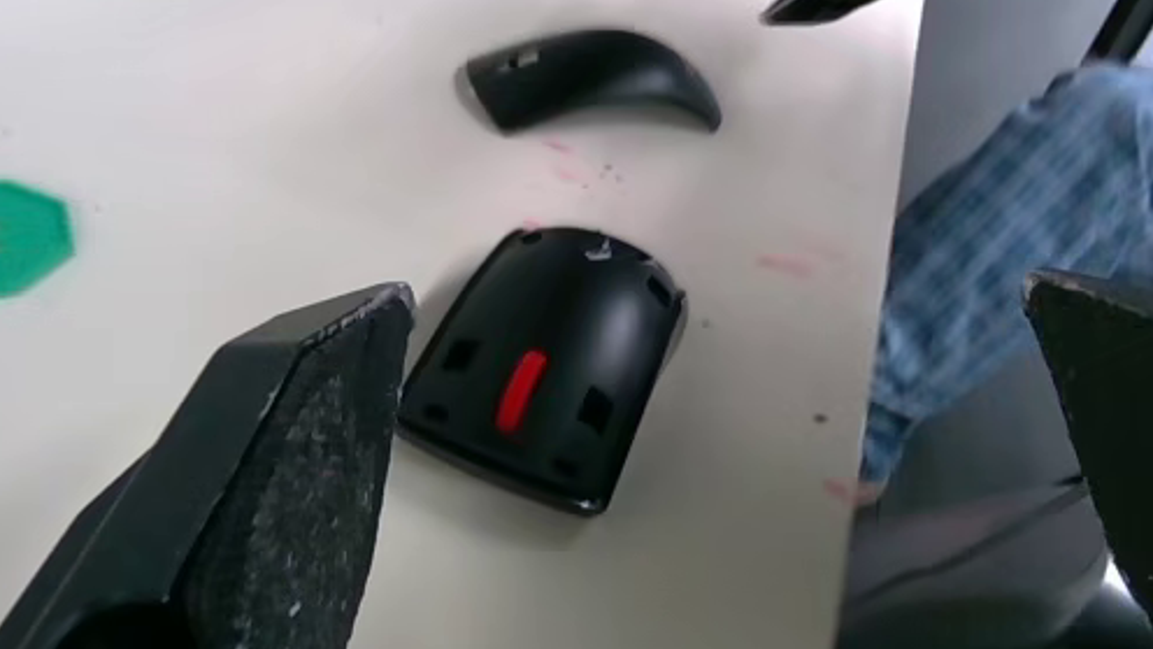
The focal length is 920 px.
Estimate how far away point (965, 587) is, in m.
0.41
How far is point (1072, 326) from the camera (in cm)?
9.5
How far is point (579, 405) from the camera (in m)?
0.22
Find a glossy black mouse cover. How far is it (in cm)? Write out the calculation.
Location: (533, 380)
Edges: (449, 316), (647, 398)
Size in the image = sqrt((647 - 449)^2 + (398 - 316)^2) = 214 px
True size ≈ 5.5 cm
Depth = focal length * true size / size in the image = 920 * 5.5 / 214 = 23.6 cm
